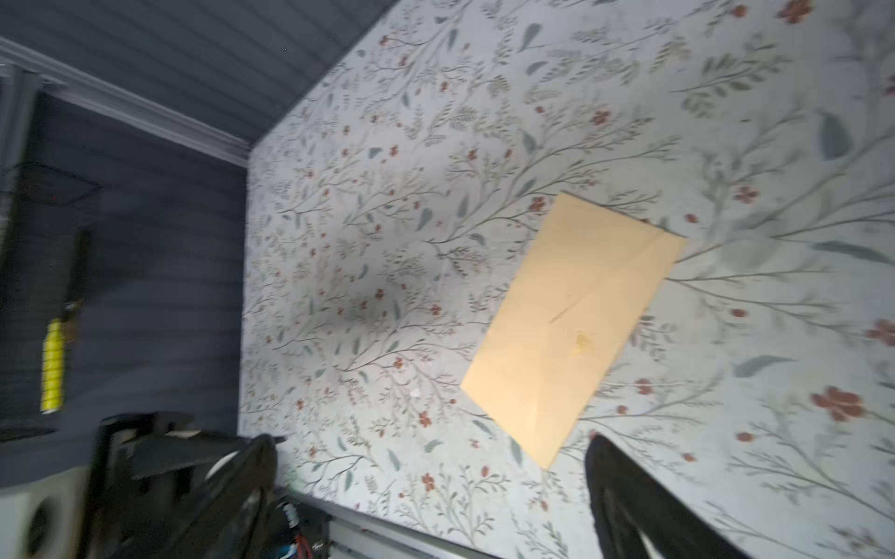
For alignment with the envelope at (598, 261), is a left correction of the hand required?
Nope

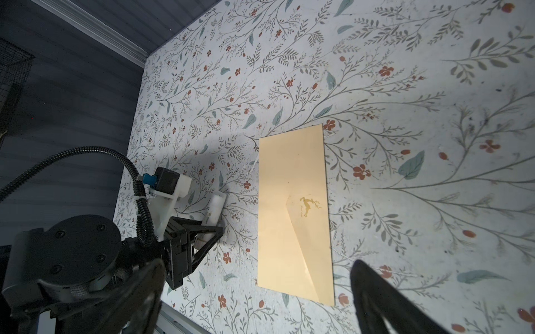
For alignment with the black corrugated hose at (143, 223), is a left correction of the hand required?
Yep

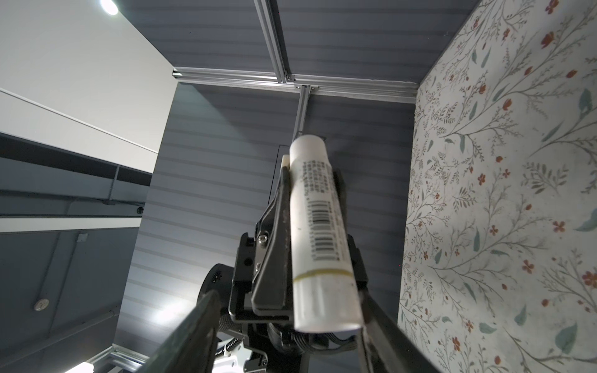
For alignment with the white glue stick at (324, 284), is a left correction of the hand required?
Nope

